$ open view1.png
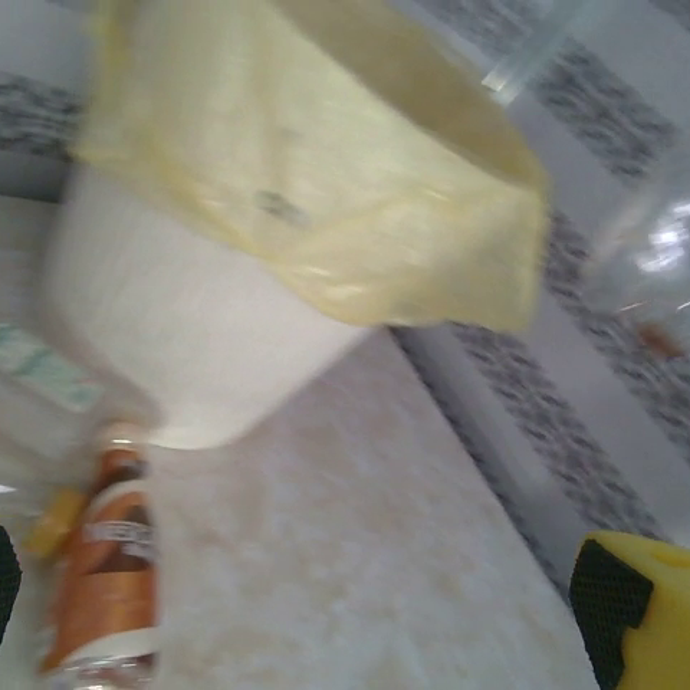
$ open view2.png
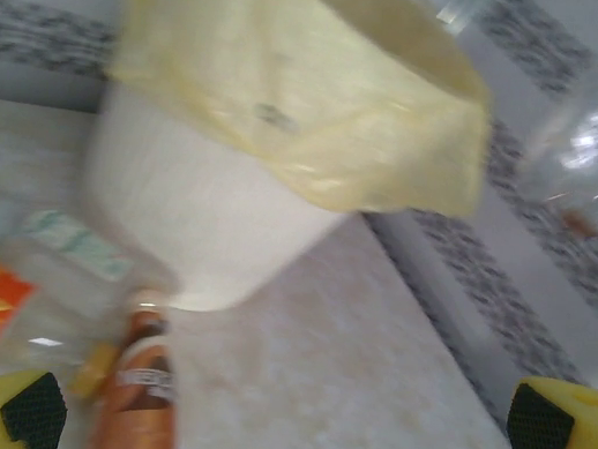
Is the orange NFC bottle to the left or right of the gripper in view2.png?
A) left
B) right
A

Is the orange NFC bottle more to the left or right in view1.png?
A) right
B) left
B

